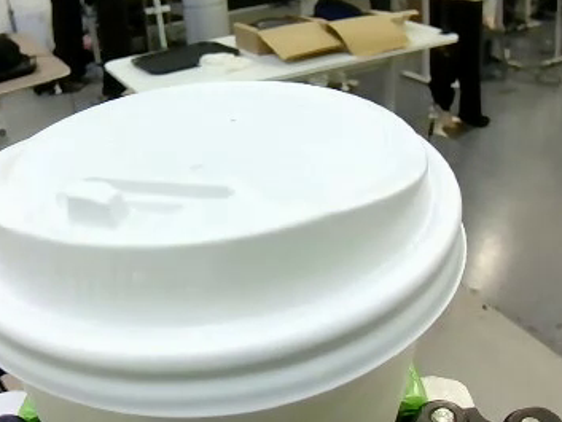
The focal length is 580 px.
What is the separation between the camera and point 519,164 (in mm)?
3047

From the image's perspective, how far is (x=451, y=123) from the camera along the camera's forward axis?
11.044 feet

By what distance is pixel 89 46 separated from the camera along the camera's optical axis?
4765 millimetres

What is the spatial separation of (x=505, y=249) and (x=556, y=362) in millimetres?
697

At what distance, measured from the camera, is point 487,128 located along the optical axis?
349.5cm

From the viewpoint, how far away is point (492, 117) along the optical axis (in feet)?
11.95

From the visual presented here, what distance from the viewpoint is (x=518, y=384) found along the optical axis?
174.3cm

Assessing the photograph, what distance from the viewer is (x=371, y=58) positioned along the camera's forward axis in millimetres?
1837

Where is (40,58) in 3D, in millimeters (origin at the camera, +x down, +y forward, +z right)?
(-600, 2082, -930)

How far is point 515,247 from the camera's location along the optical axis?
2391 millimetres

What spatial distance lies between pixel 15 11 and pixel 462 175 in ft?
16.00

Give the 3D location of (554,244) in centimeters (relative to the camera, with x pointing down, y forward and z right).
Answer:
(15.3, 238.2, 121.7)

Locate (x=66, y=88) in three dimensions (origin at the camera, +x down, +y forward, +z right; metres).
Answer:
(-1.016, 4.505, -1.763)

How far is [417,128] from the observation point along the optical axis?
3.55m
